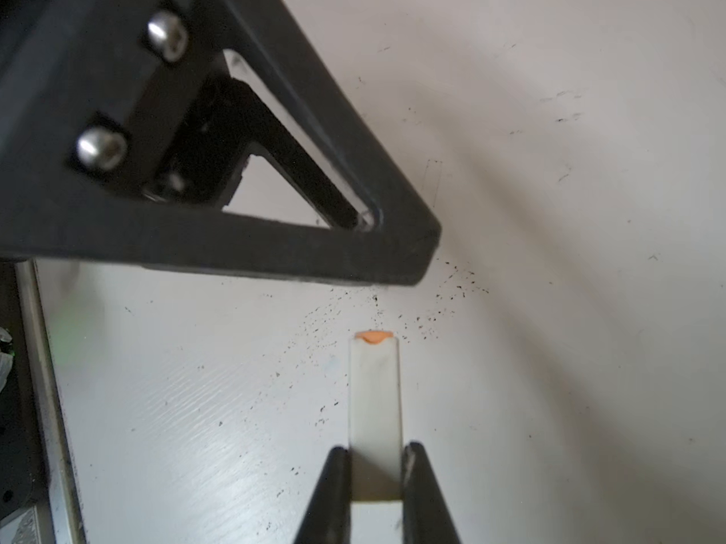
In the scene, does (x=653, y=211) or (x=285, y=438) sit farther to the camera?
(x=653, y=211)

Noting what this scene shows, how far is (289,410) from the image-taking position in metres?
0.254

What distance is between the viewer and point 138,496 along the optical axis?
247 millimetres

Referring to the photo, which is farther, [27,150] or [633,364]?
[633,364]

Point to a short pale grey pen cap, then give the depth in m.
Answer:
(375, 390), 0.099 m

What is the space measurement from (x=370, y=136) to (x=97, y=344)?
29.6 cm

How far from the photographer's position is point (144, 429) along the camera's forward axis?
0.262 m

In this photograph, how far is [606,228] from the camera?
272mm

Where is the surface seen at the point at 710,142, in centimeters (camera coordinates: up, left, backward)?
(9.6, -27.4, -28.9)

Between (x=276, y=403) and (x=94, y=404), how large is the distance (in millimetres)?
128

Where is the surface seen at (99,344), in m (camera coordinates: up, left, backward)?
(-0.048, 0.191, -0.290)

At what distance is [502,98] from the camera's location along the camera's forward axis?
1.090 ft

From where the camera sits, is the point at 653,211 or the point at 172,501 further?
the point at 653,211

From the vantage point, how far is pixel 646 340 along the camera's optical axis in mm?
240

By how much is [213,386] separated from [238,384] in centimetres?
1.8

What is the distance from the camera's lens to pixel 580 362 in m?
0.241

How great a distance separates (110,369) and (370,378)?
25.8 centimetres

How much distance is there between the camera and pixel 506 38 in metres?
0.363
